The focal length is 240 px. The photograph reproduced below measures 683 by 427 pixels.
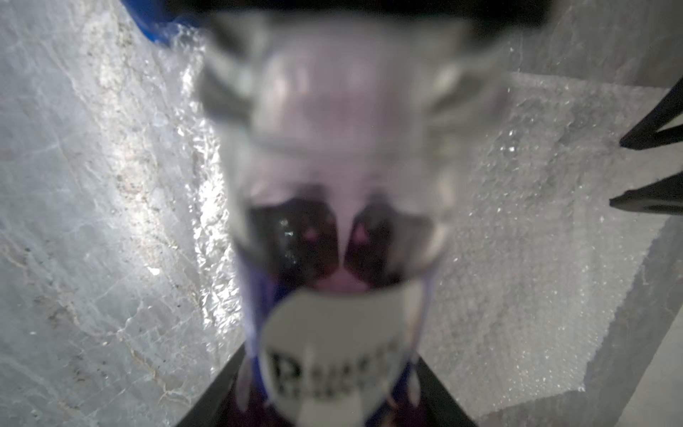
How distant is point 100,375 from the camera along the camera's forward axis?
142mm

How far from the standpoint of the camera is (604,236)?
221 mm

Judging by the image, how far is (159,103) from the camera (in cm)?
10.9

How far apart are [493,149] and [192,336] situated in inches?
8.89

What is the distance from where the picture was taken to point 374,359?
0.071 meters

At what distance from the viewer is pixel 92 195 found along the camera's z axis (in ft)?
0.373

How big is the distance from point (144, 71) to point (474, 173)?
0.192m

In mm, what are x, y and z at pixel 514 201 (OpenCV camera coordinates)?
(140, -9, 180)

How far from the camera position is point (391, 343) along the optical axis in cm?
7.8

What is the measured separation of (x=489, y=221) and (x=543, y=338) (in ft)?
0.554

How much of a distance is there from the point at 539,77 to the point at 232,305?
0.779 feet

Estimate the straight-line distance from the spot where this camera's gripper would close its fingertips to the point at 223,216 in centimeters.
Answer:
8.5

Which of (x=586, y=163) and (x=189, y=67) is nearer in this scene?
(x=189, y=67)

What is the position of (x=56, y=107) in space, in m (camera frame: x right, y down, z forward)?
(-0.116, -0.042, 0.101)

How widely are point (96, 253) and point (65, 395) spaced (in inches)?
3.59

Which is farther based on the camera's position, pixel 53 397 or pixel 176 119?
pixel 53 397

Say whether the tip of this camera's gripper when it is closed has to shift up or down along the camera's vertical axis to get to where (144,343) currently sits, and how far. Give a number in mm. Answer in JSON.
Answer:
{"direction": "down", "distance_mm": 21}

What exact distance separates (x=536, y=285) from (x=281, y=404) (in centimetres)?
25.5

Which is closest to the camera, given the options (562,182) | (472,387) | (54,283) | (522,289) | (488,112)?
(54,283)

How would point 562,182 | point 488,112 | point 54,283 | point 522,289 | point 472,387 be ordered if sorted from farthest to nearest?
point 472,387, point 522,289, point 562,182, point 488,112, point 54,283

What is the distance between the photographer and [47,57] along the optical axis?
96 mm

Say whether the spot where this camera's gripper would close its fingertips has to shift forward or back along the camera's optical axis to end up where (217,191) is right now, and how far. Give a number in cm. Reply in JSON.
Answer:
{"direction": "forward", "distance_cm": 3.2}

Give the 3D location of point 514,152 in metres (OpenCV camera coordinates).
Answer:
(0.129, -0.040, 0.166)

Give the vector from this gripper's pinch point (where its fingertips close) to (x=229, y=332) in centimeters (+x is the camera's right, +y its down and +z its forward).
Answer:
(-6.5, 2.1, 5.9)

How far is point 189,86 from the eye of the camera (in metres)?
0.110

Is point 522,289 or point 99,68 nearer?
point 99,68

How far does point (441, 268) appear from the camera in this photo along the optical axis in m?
0.182
